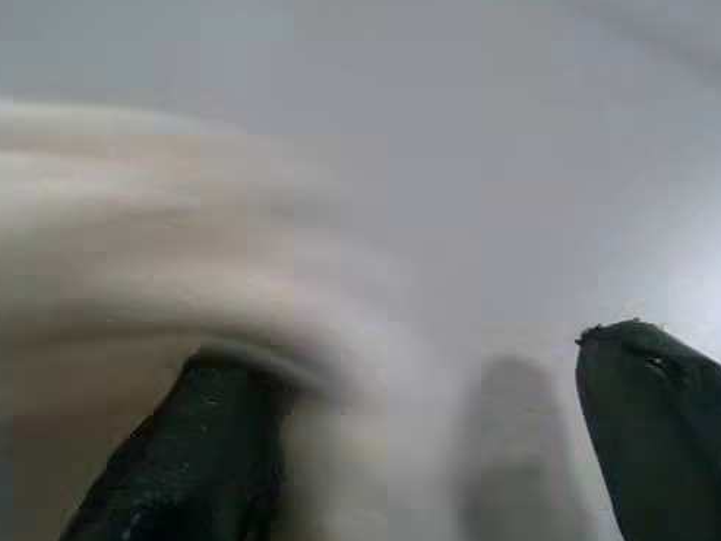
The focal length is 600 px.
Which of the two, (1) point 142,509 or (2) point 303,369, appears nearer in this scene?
(1) point 142,509

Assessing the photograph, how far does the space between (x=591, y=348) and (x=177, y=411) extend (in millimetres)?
61

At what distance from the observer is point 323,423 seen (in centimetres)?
8.4

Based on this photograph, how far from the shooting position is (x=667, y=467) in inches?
2.63

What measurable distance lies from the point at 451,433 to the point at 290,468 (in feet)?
0.096

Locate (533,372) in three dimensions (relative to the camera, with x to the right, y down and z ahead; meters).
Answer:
(0.032, 0.019, 0.108)

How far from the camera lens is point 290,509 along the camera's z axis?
8.2 centimetres

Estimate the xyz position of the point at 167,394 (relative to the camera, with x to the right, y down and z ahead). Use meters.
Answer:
(-0.024, 0.016, 0.075)

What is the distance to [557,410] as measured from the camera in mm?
104

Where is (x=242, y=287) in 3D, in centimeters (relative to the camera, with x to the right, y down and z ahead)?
(-1.5, 0.2, 7.8)

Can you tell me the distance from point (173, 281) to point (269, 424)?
0.84 inches

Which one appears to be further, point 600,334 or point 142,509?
point 600,334

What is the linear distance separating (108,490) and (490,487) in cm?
6.0

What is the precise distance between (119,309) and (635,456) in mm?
67

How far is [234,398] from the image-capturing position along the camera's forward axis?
0.232ft

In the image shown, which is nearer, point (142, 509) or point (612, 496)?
point (142, 509)

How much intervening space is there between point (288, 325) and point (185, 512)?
28 millimetres

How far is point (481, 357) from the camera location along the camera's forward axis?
0.343ft

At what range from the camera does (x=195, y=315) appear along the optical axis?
7.5cm

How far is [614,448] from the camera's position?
8.1 centimetres

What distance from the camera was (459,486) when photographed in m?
0.094
